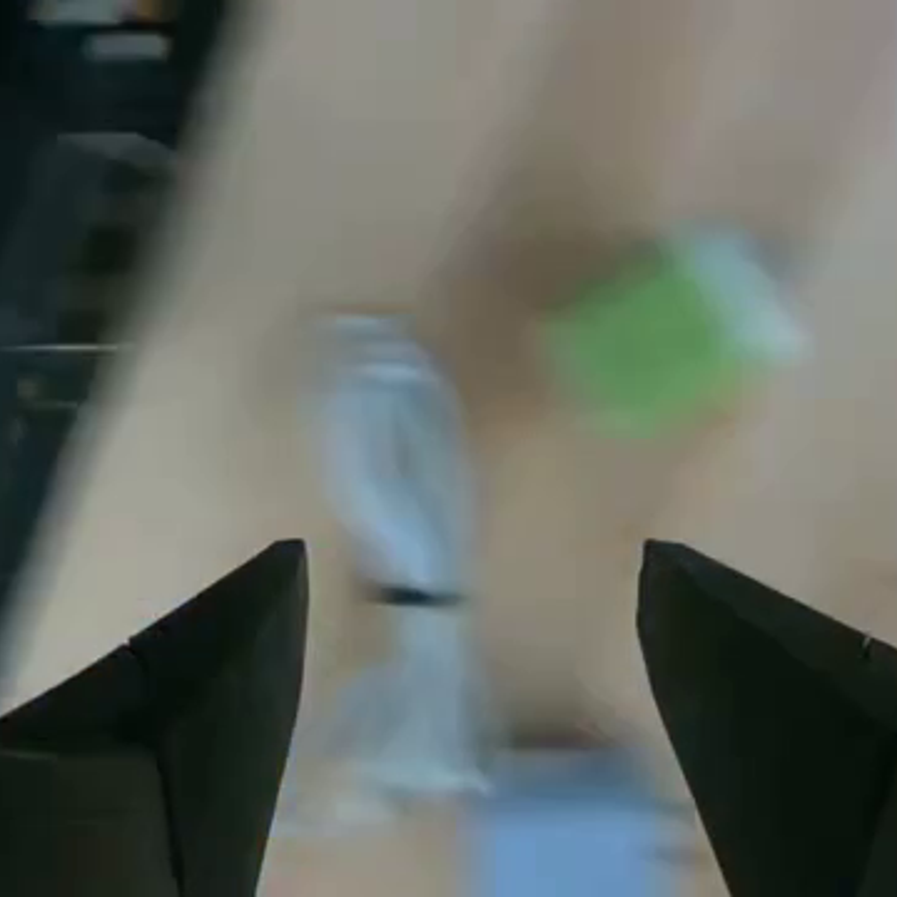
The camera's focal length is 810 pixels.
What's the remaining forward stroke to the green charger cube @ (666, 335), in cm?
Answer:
7.7 cm.
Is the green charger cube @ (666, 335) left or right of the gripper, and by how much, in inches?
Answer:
1.7 in right.
